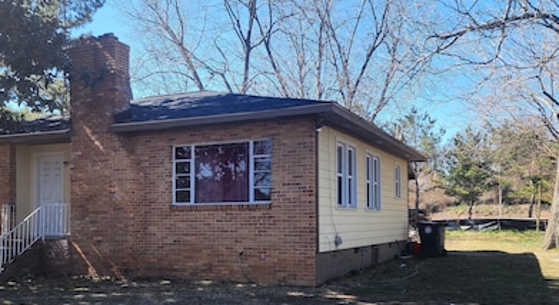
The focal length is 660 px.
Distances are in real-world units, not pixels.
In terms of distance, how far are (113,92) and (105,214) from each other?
8.74 feet

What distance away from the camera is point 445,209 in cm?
5629

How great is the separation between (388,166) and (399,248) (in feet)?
8.81

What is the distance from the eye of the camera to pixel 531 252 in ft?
71.8

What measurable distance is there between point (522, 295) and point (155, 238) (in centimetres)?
695

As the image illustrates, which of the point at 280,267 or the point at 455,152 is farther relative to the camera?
the point at 455,152

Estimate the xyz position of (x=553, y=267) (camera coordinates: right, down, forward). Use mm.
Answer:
(6753, 2810, 17117)

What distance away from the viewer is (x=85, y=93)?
14.4 m

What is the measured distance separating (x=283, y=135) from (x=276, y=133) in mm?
152

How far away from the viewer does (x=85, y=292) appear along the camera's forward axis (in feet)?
38.8

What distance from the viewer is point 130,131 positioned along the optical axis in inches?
540

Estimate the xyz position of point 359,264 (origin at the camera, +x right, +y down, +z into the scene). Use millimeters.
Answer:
(1795, 2523, 15288)

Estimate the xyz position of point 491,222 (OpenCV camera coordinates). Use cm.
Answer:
(1195, 394, 3884)

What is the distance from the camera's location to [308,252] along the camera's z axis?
1215cm

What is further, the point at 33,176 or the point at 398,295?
the point at 33,176

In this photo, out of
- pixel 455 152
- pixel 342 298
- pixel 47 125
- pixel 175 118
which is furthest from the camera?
pixel 455 152

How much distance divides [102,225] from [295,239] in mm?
4495

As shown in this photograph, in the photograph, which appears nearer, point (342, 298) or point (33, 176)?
point (342, 298)

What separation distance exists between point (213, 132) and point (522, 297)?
6225 millimetres

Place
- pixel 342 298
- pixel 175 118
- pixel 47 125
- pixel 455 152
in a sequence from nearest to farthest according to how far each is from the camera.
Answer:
pixel 342 298 → pixel 175 118 → pixel 47 125 → pixel 455 152

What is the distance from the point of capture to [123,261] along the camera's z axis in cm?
1375

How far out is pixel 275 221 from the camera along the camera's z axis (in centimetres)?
1243

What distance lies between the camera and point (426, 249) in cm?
1986
